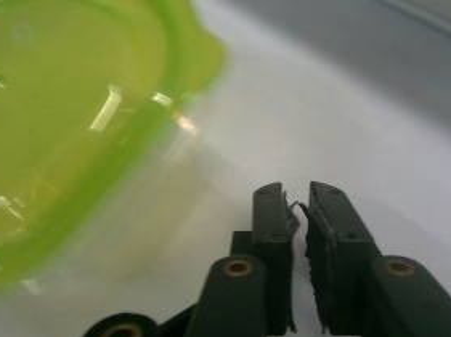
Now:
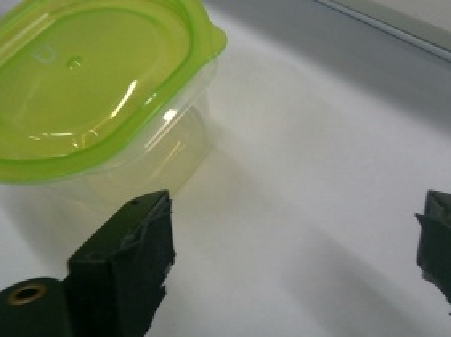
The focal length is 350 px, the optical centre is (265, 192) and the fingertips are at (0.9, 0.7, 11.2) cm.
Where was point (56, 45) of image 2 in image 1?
out of view
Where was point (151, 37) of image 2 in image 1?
[112, 41]
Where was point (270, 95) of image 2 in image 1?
[282, 112]
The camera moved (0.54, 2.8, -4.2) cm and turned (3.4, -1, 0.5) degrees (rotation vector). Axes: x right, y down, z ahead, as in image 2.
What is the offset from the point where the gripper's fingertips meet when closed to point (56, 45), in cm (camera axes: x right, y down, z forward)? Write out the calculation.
Same point in image 1: out of view, so can't triangulate
Estimated depth: about 14.3 cm
Right of the camera = (x - centre x) * depth / focal length = (56 - 265) * 14.3 / 350 = -8.5 cm
Down from the camera = (y - centre y) * depth / focal length = (45 - 192) * 14.3 / 350 = -6.0 cm
Offset = (right, down, depth) - fingertips = (-8.5, -6.0, 14.3) - (0.9, 0.7, 11.2) = (-9.4, -6.7, 3.1) cm
Would closing now pinch that exact spot? no
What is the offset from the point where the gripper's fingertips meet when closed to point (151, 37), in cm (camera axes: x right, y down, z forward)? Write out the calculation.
Same point in image 1: (112, 41)
Lens distortion: small
With the camera's turn undone = (112, 41) rotated by (-3.4, 1, -0.5) degrees = (121, 67)
Parallax in x = 121 - 151 = -30 px
Pixels from centre = 121 - 265 = -144 px
Depth = (focal length * move right - pixels from centre * move ahead) / parallax = (350 * 0.54 - (-144) * (-4.2)) / (-30) = (189 - 604.8) / (-30) = -415.8 / (-30) = 13.9 cm
Right of the camera = (x - centre x) * depth / focal length = (151 - 265) * 13.9 / 350 = -4.5 cm
Down from the camera = (y - centre y) * depth / focal length = (37 - 192) * 13.9 / 350 = -6.2 cm
Offset = (right, down, depth) - fingertips = (-4.5, -6.2, 13.9) - (0.9, 0.7, 11.2) = (-5.4, -6.9, 2.7) cm
Would closing now pinch that exact spot? no
